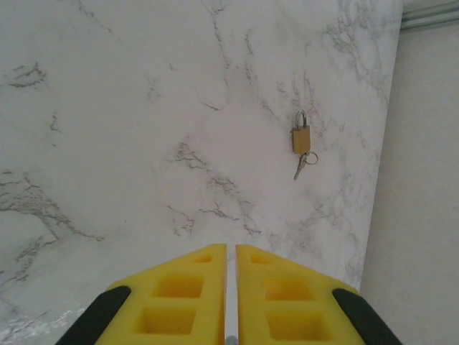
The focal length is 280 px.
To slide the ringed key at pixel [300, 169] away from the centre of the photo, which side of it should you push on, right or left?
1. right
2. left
2
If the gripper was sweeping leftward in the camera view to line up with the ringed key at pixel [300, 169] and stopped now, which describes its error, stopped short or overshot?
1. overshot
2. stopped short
1
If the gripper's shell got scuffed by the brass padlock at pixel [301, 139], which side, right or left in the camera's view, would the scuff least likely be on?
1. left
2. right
1
